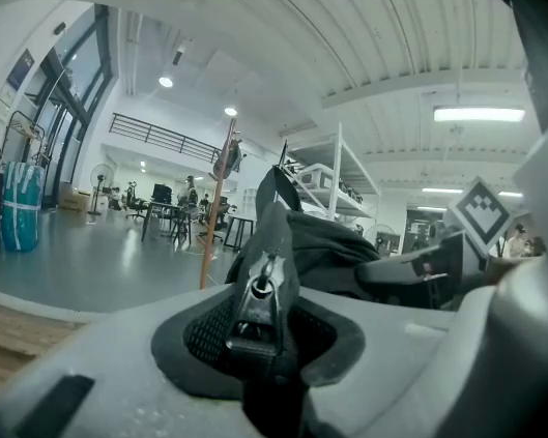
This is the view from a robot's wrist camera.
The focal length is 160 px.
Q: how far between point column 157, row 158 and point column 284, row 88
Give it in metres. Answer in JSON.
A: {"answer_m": 5.347}
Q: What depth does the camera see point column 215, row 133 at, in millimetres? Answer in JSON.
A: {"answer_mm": 5954}
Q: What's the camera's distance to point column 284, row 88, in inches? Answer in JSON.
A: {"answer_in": 60.7}
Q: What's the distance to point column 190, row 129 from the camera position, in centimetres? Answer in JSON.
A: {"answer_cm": 516.7}
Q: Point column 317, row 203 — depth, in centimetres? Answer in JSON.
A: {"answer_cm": 118.6}
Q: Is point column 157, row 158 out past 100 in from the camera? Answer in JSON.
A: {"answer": true}
